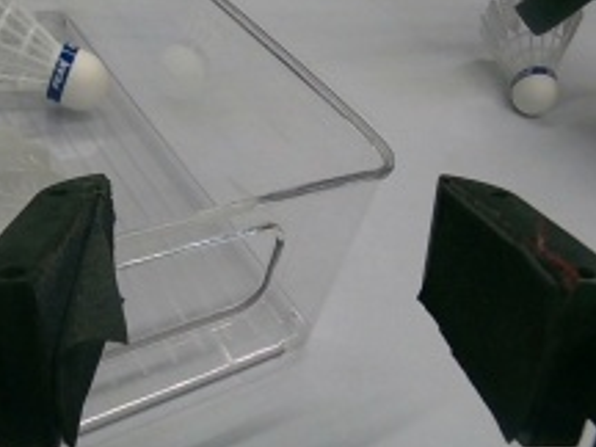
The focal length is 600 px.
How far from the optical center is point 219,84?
229 mm

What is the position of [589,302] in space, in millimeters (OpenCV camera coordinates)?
(36, 10, 77)

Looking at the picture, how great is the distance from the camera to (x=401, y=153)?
1.062 feet

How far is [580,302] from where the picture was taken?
77 millimetres

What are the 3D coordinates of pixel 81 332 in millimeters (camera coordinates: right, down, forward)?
(-32, 16, 86)

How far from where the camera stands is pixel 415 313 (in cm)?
23.6

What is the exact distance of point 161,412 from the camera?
0.173 meters

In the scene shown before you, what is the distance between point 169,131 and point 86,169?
47 mm

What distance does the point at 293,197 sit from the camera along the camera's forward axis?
0.466ft

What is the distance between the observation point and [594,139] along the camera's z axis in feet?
1.302

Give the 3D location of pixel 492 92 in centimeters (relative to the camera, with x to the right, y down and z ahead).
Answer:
(12.5, -8.5, 40.9)

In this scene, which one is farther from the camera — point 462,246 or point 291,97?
point 291,97

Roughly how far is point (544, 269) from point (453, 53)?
1.275ft

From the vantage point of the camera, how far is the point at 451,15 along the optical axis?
499 millimetres

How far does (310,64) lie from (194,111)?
0.140 metres

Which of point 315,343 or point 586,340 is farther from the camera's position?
point 315,343

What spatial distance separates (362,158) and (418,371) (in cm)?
8.6

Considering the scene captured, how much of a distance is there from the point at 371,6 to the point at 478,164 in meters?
0.194

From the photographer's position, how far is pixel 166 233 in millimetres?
124

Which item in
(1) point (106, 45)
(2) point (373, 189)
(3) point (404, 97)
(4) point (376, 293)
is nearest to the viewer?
(2) point (373, 189)

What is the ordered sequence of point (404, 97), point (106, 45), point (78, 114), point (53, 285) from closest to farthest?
point (53, 285)
point (78, 114)
point (106, 45)
point (404, 97)

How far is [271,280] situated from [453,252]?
7.3 cm

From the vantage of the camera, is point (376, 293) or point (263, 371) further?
point (376, 293)
